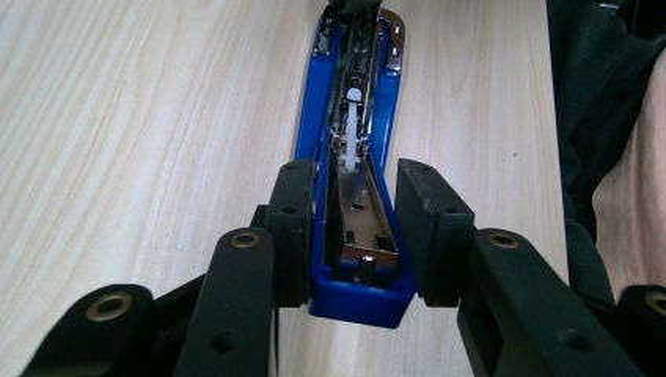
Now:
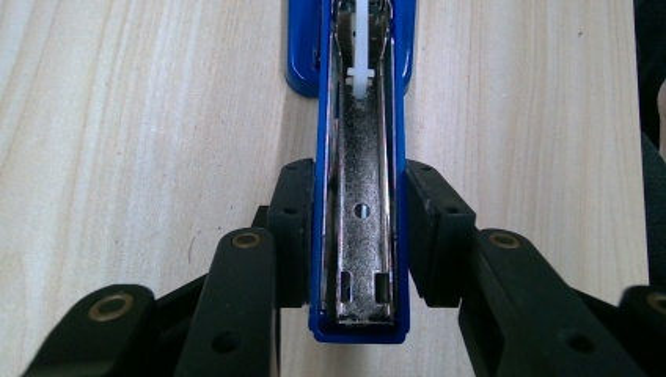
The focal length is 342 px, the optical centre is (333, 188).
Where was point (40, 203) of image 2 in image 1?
[109, 268]
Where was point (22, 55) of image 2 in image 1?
[113, 164]
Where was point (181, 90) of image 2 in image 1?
[215, 190]
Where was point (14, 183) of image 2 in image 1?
[95, 252]
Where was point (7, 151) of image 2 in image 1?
[93, 230]
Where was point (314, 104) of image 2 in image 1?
hidden
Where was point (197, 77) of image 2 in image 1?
[227, 181]
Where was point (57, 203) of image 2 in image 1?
[121, 268]
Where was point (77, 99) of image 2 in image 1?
[144, 195]
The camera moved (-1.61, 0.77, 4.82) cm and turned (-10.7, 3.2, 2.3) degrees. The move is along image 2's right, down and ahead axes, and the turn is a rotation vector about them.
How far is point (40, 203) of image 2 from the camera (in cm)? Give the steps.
Match in image 1: (109, 268)
Lens distortion: small
Corrected for the turn = (109, 268) rotated by (10.7, -3.2, -2.3) degrees = (90, 214)
Parallax in x = 90 - 40 = 50 px
Pixels from centre = 90 - 333 = -243 px
Depth = (focal length · move right - pixels from centre · move ahead) / parallax = (342 · (-1.61) - (-243) · 4.82) / 50 = (-550.62 - (-1171.26)) / 50 = 620.64 / 50 = 12.4 cm
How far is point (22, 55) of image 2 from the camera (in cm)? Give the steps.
Match in image 1: (113, 164)
Lens distortion: small
Corrected for the turn = (113, 164) rotated by (10.7, -3.2, -2.3) degrees = (76, 106)
Parallax in x = 76 - 22 = 54 px
Pixels from centre = 76 - 333 = -257 px
Depth = (focal length · move right - pixels from centre · move ahead) / parallax = (342 · (-1.61) - (-257) · 4.82) / 54 = (-550.62 - (-1238.74)) / 54 = 688.12 / 54 = 12.7 cm
